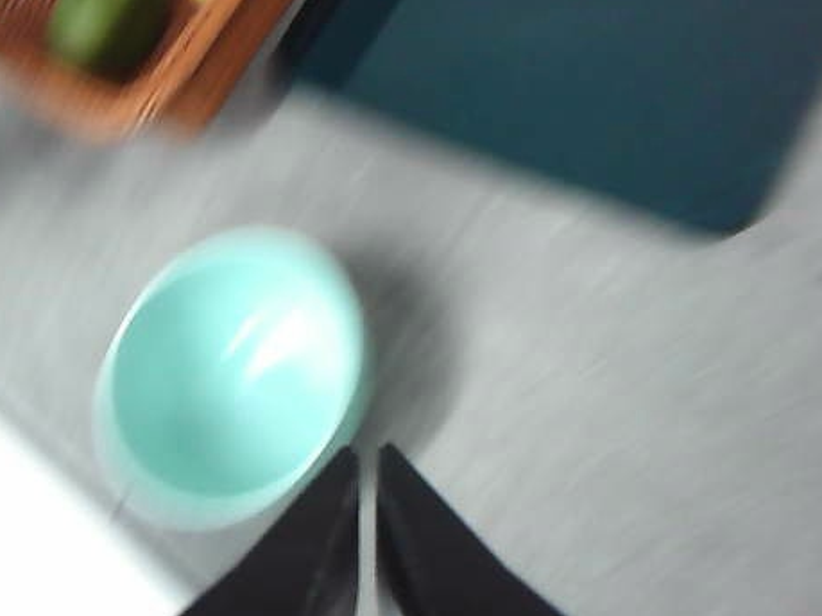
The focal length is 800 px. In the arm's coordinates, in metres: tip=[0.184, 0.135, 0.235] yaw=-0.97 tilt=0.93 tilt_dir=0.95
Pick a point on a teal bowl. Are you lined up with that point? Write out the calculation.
Teal bowl: at (231, 375)
Where the gripper would land if lowered vertically: (605, 607)
Error right in the picture ≈ -0.158 m
Error up in the picture ≈ 0.106 m
Picture right, in the arm's axes = (cos(yaw), sin(yaw)) = (cos(-0.97), sin(-0.97)) = (0.565, -0.825)
Picture up, in the arm's axes = (-sin(yaw), cos(yaw)) = (0.825, 0.565)
Move = error right × picture right + error up × picture up = -0.158 × (0.565, -0.825) + 0.106 × (0.825, 0.565) = (-0.002, 0.190) m
Target = tip + move = (0.184, 0.135) + (-0.002, 0.190) = (0.182, 0.325) m
Length of the move = √((-0.002)² + 0.190²) = 0.190 m
Lined up (within 0.02 m)? 0.190 ≥ 0.02, so no
